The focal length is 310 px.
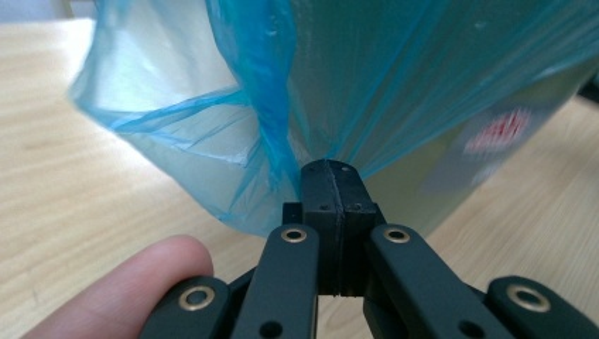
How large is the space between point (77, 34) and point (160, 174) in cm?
26.8

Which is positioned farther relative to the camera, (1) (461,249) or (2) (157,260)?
(1) (461,249)

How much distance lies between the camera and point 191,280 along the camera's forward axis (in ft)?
0.202

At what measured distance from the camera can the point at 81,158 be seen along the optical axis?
0.226 metres

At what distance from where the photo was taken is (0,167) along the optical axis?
20.9cm

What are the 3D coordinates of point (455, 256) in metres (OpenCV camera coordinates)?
(0.110, 0.061, 0.214)

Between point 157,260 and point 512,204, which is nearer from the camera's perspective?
point 157,260

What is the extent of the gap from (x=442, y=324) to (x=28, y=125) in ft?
1.025

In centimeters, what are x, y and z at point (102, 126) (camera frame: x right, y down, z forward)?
(-16.2, -3.6, 25.1)

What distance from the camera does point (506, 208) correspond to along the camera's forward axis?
0.258 meters

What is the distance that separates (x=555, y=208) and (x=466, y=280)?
13.6 cm

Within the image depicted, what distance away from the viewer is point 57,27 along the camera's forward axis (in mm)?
368

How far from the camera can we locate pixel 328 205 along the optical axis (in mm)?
82

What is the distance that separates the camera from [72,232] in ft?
0.600

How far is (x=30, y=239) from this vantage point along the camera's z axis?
0.175m

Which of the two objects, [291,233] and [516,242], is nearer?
[291,233]

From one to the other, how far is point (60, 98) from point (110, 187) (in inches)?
5.11
